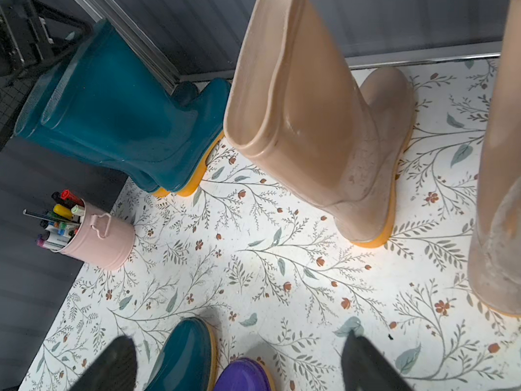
Q: Which side of the gripper jaws is the beige boot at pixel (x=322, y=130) on in the image, right or left?
A: Right
Q: Does the gripper overshoot the beige boot with its fingertips when it advances 40 centimetres in its pointing direction? Return a boolean.
A: True
